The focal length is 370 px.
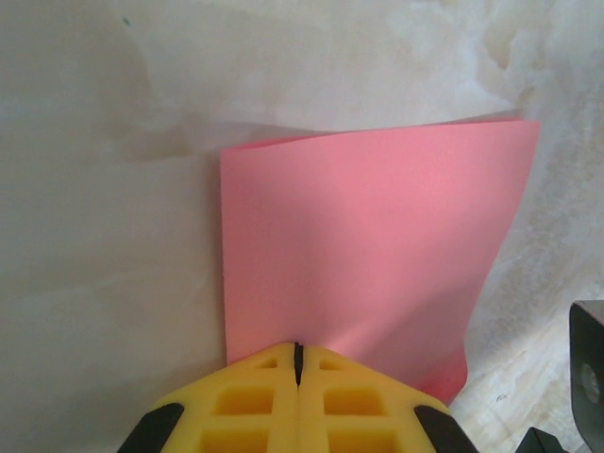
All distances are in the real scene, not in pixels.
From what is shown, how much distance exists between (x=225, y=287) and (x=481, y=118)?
0.265ft

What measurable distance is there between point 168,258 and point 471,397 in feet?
0.566

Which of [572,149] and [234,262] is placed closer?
[234,262]

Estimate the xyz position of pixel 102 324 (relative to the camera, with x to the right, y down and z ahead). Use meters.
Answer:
(-0.034, 0.017, 0.065)

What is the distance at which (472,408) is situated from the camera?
0.606 ft

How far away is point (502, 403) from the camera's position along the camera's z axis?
21.0cm

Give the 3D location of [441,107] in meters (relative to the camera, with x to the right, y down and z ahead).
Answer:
(0.035, -0.030, 0.089)

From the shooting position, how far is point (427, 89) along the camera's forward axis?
84mm

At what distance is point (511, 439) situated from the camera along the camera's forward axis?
0.251 m

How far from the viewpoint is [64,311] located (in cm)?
6.1

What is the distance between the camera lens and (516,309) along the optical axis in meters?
0.165

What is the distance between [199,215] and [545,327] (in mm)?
208

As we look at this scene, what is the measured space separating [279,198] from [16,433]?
0.205 ft

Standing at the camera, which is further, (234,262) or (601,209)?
(601,209)

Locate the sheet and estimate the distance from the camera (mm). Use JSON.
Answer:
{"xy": [368, 245], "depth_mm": 94}

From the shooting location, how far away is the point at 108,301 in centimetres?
6.4

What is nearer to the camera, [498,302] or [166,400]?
[166,400]

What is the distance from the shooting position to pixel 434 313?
126 mm
